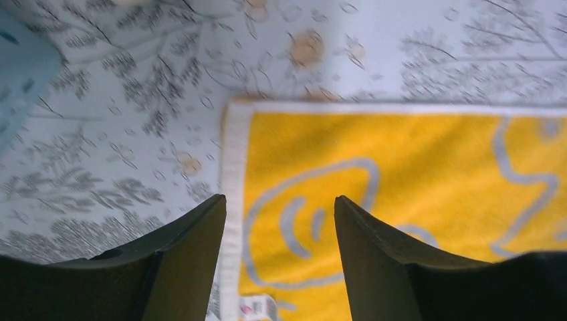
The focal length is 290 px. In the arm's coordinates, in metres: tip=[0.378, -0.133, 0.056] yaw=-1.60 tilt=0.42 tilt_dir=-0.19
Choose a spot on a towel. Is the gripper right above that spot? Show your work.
Towel: at (453, 170)
Spot straight below the gripper: (275, 158)
Offset right in the picture ≈ 0.127 m
Offset up in the picture ≈ -0.010 m
Picture right, in the arm's axes = (cos(yaw), sin(yaw)) = (cos(-1.60), sin(-1.60)) = (-0.029, -1.000)
Picture up, in the arm's axes = (-sin(yaw), cos(yaw)) = (1.000, -0.029)
Move = offset right × picture right + offset up × picture up = 0.127 × (-0.029, -1.000) + (-0.010) × (1.000, -0.029) = (-0.014, -0.127) m
New position = tip + move = (0.378, -0.133) + (-0.014, -0.127) = (0.364, -0.260) m
Distance to move = √((-0.014)² + (-0.127)²) = 0.128 m
Lined up (within 0.02 m)? 0.128 ≥ 0.02, so no
